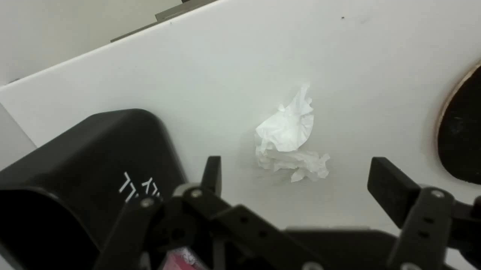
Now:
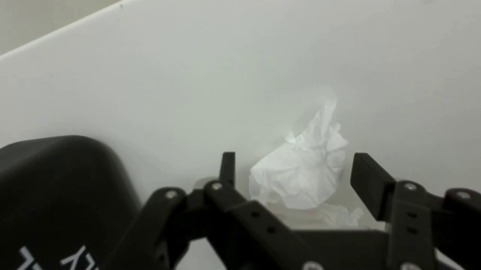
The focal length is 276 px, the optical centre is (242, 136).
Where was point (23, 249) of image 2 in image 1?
[125, 173]
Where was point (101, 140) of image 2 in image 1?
[153, 112]
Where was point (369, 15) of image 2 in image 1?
[326, 31]
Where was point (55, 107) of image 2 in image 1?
[122, 90]
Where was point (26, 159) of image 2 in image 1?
[117, 123]
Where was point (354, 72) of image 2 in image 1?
[320, 65]
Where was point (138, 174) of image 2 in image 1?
[178, 135]
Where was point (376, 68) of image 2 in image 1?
[333, 62]
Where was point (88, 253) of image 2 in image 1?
[153, 182]
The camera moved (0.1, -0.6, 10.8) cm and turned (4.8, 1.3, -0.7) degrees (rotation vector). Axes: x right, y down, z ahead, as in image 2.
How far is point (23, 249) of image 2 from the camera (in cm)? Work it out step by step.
Same point in image 1: (125, 173)
Lens distortion: small
Without the rotation = (125, 173) rotated by (-4.8, -1.3, 0.7) degrees = (115, 196)
Shift in x = 115 - 23 = 92 px
Pixels from centre = 115 - 242 = -127 px
Depth = (focal length * move right - pixels from centre * move ahead) / shift = (276 * 0.1 - (-127) * 10.8) / 92 = (27.6 - (-1371.6)) / 92 = 1399.2 / 92 = 15.2 cm
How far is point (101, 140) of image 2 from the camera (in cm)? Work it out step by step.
Same point in image 1: (153, 112)
Lens distortion: small
Without the rotation = (153, 112) rotated by (-4.8, -1.3, 0.7) degrees = (147, 134)
Shift in x = 147 - 101 = 46 px
Pixels from centre = 147 - 242 = -95 px
Depth = (focal length * move right - pixels from centre * move ahead) / shift = (276 * 0.1 - (-95) * 10.8) / 46 = (27.6 - (-1026)) / 46 = 1053.6 / 46 = 22.9 cm
